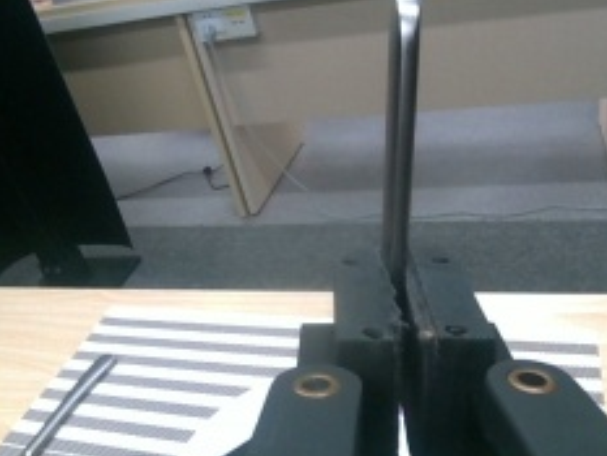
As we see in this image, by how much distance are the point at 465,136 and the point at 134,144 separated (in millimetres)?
1537

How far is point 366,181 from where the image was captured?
79.21 inches

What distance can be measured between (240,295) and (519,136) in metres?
1.793

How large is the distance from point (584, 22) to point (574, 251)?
57.7 centimetres

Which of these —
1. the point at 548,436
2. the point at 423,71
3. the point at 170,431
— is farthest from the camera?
the point at 423,71

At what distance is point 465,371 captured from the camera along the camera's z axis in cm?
7.5

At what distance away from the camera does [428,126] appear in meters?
2.296

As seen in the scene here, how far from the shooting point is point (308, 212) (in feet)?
6.254

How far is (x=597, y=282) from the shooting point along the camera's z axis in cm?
135.0

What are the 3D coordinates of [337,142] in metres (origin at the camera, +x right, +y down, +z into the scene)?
(0.143, -0.349, 2.323)

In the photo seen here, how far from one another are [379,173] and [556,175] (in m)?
0.597

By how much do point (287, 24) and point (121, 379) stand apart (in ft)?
4.135

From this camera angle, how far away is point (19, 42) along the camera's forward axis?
4.658 ft

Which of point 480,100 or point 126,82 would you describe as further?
point 126,82

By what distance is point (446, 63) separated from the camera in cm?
149.5

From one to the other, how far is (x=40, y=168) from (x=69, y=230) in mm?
202

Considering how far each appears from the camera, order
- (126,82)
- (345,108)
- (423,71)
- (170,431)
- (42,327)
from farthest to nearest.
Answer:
(126,82) > (345,108) > (423,71) > (42,327) > (170,431)

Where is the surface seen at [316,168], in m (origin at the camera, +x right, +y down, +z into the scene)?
(0.054, -0.226, 2.165)

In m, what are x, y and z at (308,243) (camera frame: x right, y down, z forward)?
(0.020, 0.049, 1.745)

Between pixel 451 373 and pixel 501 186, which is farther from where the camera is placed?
pixel 501 186

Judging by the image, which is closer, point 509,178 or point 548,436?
point 548,436

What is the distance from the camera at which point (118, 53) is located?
173.5 centimetres

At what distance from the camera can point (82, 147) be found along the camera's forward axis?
156.6 cm
